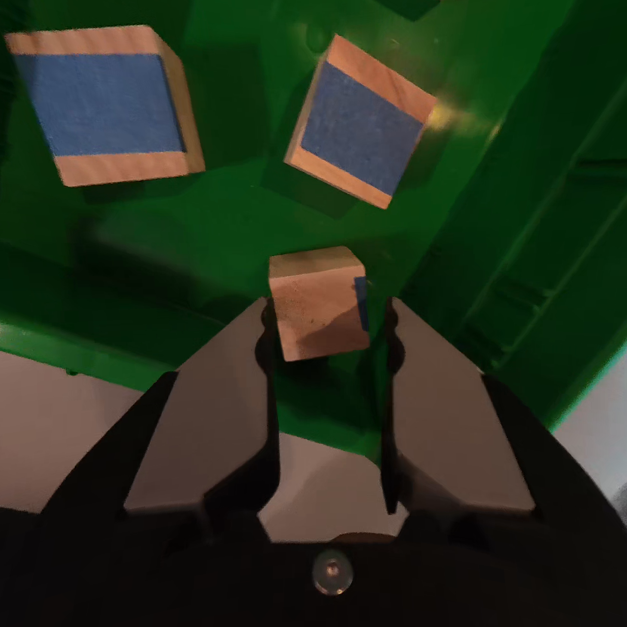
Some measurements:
Query: nearer the camera? point column 96, row 315 or point column 462, row 409
Result: Point column 462, row 409
Query: Point column 162, row 504 and point column 429, row 161: how much farther off is the second one?
Result: About 10.4 cm
Query: Give me the range from the camera to point column 172, row 121.
Result: About 11.5 cm
